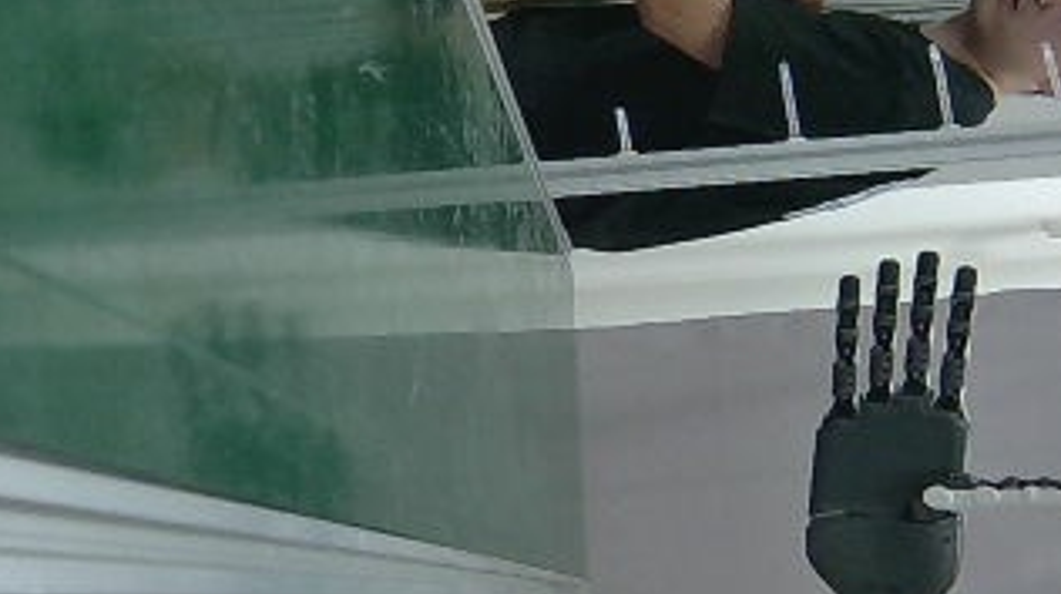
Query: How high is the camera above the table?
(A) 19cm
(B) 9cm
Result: B
